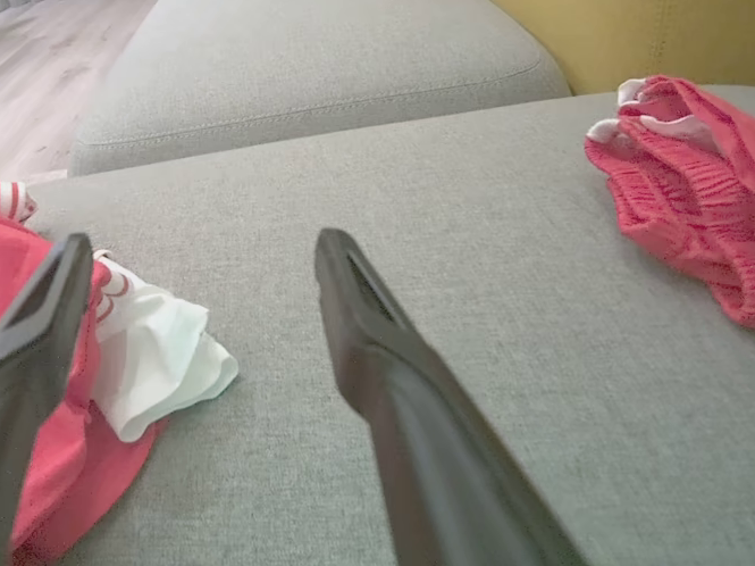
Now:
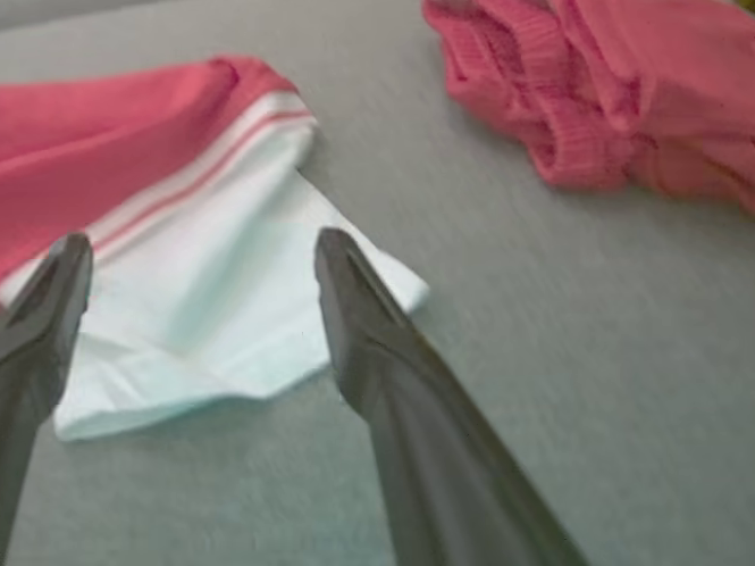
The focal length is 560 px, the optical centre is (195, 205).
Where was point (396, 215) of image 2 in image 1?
[580, 347]
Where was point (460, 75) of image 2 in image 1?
[633, 215]
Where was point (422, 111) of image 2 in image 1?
[594, 247]
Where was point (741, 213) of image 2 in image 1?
out of view
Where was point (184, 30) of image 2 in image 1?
[345, 163]
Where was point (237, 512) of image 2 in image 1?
out of view
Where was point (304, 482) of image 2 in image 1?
out of view
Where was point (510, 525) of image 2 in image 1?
on the gripper
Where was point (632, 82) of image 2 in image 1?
out of view
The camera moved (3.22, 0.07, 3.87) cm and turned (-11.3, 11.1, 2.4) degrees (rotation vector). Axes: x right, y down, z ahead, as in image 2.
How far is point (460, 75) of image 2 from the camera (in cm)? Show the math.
Match in image 1: (633, 215)
Lens distortion: too large to triangulate
Depth ~ 24.3 cm
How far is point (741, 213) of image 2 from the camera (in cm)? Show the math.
Match in image 1: out of view, so can't triangulate
Depth ~ 20.2 cm
